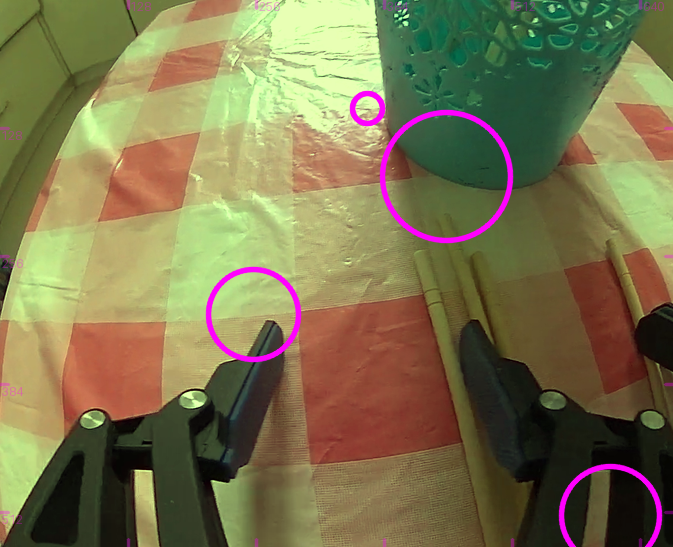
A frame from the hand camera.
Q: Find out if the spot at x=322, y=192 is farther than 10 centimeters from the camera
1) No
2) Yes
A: 2
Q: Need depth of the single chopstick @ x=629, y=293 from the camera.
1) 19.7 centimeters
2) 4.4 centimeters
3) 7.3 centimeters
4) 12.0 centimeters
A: 4
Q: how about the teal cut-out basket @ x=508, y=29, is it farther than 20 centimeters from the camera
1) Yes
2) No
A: 2
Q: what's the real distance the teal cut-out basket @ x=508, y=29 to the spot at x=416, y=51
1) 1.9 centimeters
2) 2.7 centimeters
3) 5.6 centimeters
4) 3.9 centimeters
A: 4
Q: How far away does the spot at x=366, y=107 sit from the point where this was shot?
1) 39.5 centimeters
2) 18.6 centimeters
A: 2
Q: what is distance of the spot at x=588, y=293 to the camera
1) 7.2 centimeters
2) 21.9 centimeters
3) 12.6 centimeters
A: 3
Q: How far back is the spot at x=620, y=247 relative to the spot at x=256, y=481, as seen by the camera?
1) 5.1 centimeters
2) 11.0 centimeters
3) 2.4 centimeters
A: 3
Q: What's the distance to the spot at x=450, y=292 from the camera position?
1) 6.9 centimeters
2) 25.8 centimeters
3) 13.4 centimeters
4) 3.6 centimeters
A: 3
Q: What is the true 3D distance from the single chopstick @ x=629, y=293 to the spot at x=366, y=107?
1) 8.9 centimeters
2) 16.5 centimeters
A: 2
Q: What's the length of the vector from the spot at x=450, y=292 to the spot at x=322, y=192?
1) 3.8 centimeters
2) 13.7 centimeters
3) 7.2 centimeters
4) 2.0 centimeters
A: 3
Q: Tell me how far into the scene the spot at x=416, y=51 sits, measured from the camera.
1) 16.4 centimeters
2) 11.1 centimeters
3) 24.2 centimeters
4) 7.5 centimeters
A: 2
